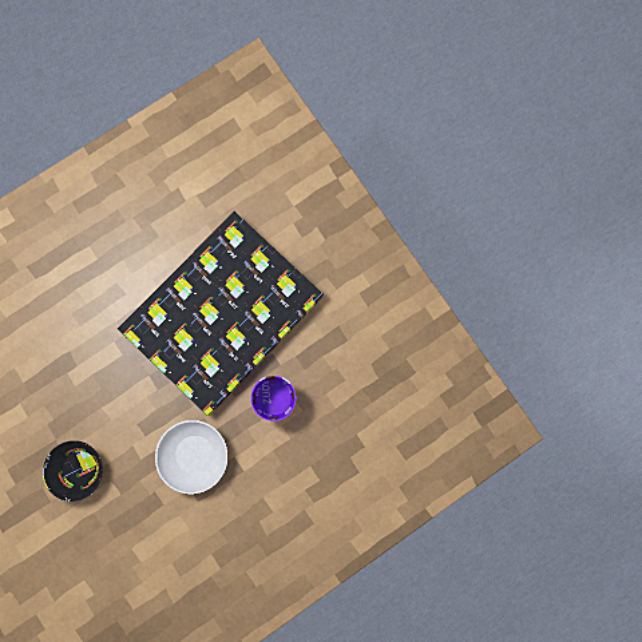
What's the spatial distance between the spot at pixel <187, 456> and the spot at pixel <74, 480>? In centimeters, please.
approx. 16.2 centimetres
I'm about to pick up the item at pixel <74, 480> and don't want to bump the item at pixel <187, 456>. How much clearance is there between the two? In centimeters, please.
approx. 7.2 centimetres
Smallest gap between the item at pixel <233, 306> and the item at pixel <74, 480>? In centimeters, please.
approx. 13.7 centimetres
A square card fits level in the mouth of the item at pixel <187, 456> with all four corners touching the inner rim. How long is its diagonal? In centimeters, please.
approx. 9.4 centimetres
